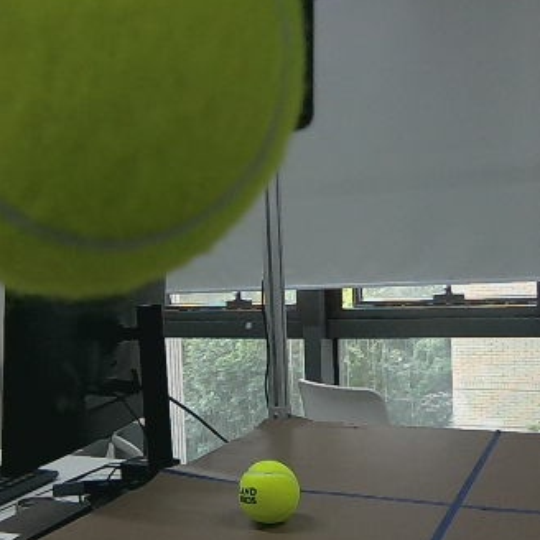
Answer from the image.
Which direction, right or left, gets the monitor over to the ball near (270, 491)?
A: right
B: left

A

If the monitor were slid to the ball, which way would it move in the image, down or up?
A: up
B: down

B

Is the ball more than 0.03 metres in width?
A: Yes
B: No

A

